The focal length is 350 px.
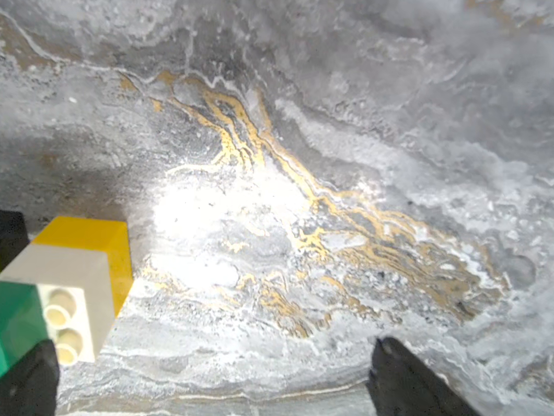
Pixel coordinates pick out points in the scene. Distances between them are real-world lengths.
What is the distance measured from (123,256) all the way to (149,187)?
0.030 metres

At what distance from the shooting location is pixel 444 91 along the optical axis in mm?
121

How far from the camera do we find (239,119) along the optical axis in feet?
0.402

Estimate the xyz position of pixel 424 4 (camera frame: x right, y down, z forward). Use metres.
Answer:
(0.044, -0.058, 0.109)

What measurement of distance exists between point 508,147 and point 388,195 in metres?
0.040

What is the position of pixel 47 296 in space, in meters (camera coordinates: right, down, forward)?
(-0.075, 0.027, 0.109)

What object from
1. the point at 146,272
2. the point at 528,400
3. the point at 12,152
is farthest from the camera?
the point at 528,400

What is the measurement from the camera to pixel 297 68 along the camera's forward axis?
116 mm

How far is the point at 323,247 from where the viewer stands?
148 millimetres

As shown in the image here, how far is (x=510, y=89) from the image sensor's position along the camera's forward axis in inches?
4.80

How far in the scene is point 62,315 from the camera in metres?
0.112

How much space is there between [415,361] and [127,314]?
12.7 centimetres

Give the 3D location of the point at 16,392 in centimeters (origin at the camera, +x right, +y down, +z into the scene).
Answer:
(-5.7, 3.7, 7.3)

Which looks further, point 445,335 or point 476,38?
point 445,335

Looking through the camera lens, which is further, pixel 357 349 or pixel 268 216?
pixel 357 349

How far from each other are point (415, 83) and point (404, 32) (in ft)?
0.052

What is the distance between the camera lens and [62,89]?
115mm

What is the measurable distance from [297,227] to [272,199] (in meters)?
0.015

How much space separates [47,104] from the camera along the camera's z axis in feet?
0.385

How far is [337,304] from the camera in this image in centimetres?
16.1

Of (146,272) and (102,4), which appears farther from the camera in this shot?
(146,272)

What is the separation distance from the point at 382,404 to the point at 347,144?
0.239ft

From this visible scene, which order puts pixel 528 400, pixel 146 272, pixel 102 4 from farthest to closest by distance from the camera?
pixel 528 400 > pixel 146 272 > pixel 102 4
